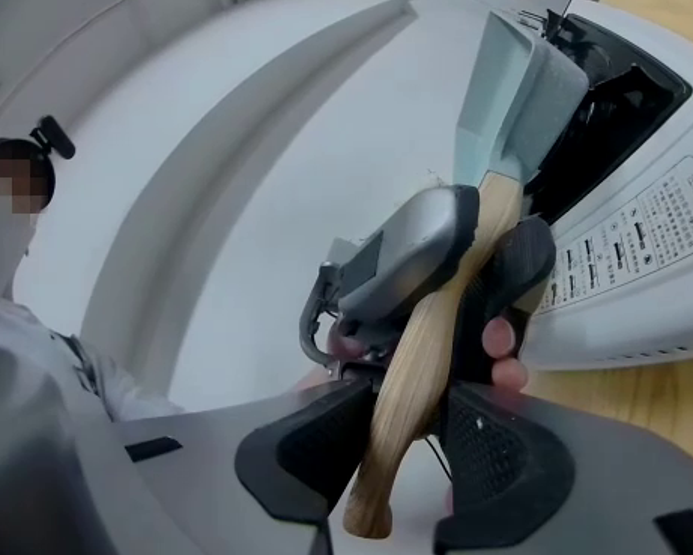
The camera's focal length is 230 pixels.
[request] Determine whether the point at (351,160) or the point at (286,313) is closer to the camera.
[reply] the point at (286,313)
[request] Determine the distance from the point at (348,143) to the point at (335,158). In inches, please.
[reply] 2.7 inches
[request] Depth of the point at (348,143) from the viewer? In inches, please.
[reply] 23.3 inches
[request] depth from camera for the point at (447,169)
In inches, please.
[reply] 21.1 inches
